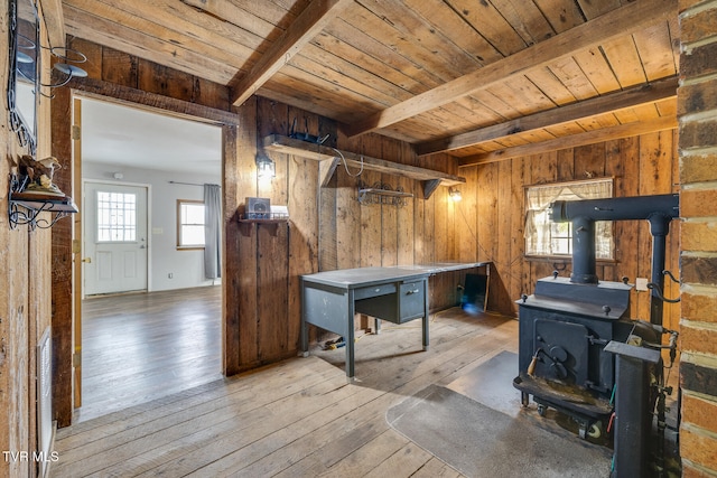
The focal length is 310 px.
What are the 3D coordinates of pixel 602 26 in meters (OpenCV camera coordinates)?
(1.31, -1.14, 1.69)

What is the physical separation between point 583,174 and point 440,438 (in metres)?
3.46

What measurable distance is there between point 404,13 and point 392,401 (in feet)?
7.87

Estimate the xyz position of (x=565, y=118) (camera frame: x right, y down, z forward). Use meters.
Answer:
(1.92, -1.12, 2.93)

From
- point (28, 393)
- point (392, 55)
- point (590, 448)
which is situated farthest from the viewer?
point (392, 55)

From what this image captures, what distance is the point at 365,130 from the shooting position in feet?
10.4

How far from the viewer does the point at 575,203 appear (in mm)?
2180

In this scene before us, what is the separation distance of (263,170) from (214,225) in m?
4.76

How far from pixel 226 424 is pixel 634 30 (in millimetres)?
3154

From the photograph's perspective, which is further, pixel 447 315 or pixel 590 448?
pixel 447 315

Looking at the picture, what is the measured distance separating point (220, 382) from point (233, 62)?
238cm

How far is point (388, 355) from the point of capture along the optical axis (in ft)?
9.78

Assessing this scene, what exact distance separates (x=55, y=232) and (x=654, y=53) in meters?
3.95

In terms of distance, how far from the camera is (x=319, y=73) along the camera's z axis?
7.69 feet

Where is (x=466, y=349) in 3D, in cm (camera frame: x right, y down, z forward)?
(107, 110, 311)

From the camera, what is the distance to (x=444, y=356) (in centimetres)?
295

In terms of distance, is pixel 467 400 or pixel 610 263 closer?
pixel 467 400

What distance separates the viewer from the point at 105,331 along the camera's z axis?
12.0 feet

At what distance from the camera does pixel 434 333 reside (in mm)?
3629

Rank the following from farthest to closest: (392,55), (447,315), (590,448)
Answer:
(447,315) → (392,55) → (590,448)

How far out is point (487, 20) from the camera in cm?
176

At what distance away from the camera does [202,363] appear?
2840 millimetres

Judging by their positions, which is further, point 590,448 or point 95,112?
point 95,112
